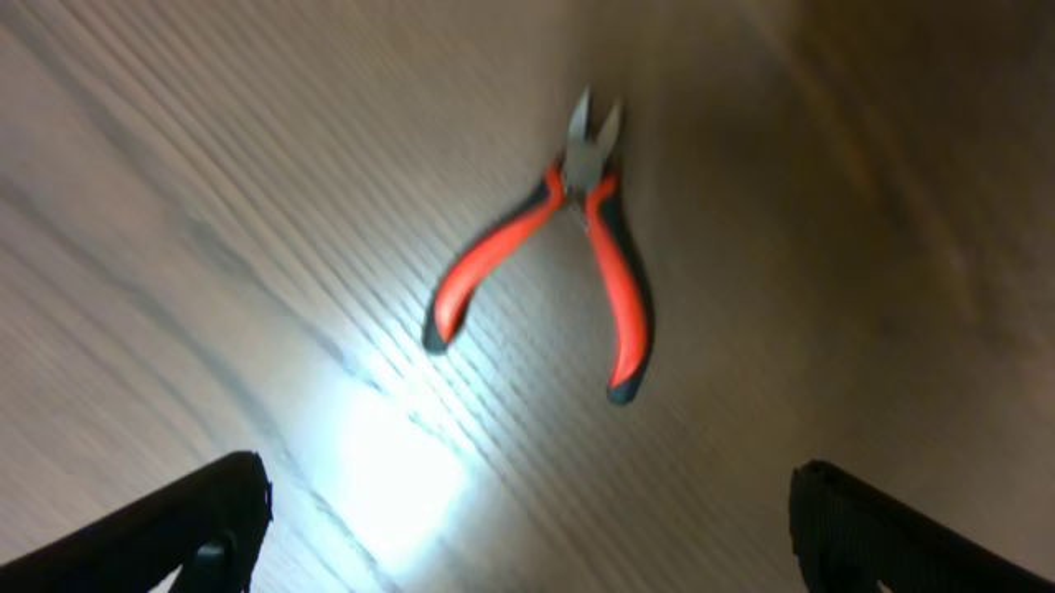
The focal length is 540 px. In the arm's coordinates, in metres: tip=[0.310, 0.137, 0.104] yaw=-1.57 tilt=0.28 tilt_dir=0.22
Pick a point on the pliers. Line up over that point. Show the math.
Pliers: pixel (581, 180)
Spot straight below the gripper: (547, 332)
Offset right in the picture ≈ 0.011 m
Offset up in the picture ≈ 0.057 m
Picture right, in the arm's axes = (cos(yaw), sin(yaw)) = (cos(-1.57), sin(-1.57)) = (0.001, -1.000)
Picture up, in the arm's axes = (-sin(yaw), cos(yaw)) = (1.000, 0.001)
Move = offset right · picture right + offset up · picture up = 0.011 · (0.001, -1.000) + 0.057 · (1.000, 0.001) = (0.057, -0.011) m
New position = tip + move = (0.310, 0.137) + (0.057, -0.011) = (0.367, 0.126) m
Length of the move = √(0.057² + (-0.011)²) = 0.058 m
Lined up already (within 0.02 m)? 0.058 ≥ 0.02, so no
